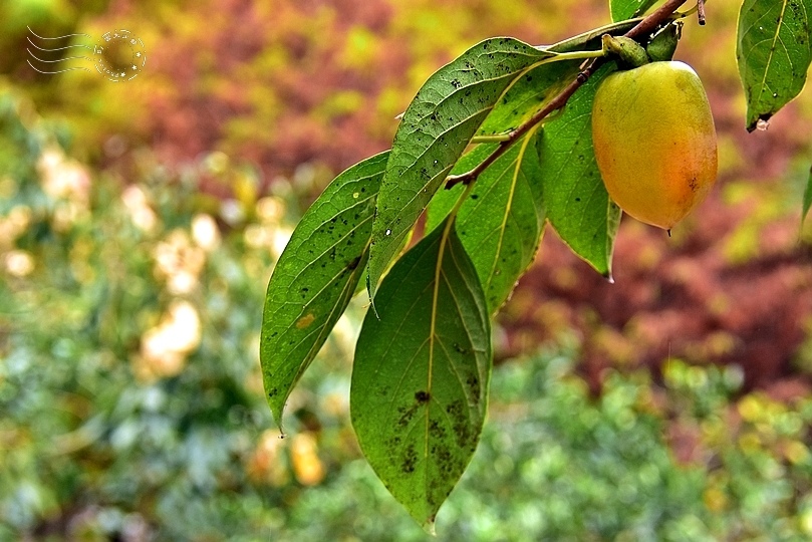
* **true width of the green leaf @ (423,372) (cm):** 5.6
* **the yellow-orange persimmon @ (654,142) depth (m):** 0.500
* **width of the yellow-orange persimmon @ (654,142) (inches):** 1.8
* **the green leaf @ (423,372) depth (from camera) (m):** 0.560
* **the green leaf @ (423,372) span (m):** 0.119
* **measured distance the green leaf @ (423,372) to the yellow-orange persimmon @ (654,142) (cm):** 13.7
